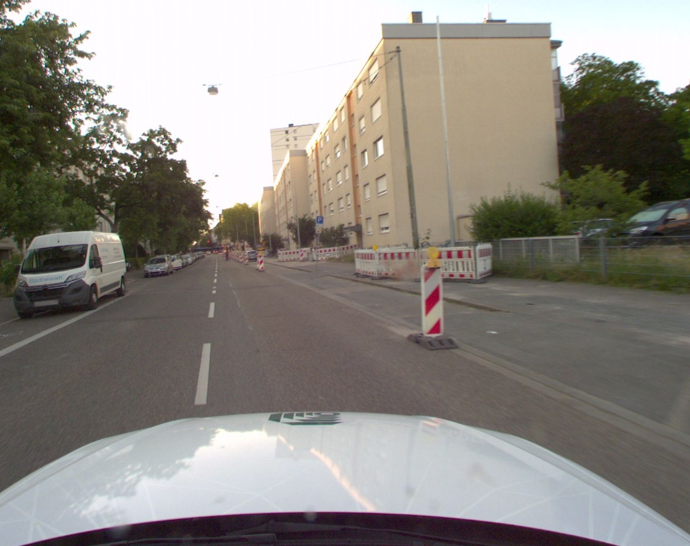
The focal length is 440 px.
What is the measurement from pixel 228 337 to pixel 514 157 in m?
29.1

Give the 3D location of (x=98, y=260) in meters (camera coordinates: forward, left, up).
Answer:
(12.50, 7.51, 0.38)

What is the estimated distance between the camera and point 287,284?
1826 centimetres

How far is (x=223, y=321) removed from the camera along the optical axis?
952 centimetres

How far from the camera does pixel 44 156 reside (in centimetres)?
1082

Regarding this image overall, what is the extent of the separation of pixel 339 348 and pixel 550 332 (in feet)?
10.4

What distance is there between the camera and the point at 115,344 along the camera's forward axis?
727 cm

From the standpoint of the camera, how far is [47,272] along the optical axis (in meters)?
11.5

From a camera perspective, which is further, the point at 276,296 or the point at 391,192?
the point at 391,192

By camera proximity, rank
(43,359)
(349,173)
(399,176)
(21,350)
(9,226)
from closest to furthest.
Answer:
1. (43,359)
2. (21,350)
3. (9,226)
4. (399,176)
5. (349,173)

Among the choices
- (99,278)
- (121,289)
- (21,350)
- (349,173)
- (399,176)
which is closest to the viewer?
(21,350)

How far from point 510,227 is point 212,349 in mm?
13385

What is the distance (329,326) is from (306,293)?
19.3 ft

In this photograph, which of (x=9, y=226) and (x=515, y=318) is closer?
(x=515, y=318)

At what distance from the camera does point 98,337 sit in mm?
7907

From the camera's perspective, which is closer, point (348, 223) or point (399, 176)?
point (399, 176)

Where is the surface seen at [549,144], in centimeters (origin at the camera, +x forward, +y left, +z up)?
(3225, -1424, 905)

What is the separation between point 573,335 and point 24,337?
991 centimetres

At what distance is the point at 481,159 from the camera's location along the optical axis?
30.5 m

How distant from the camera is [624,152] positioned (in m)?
29.2

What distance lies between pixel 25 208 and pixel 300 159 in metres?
49.5

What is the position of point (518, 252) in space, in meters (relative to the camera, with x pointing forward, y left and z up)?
(17.14, -6.36, 0.78)

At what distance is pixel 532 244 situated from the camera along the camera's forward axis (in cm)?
1694
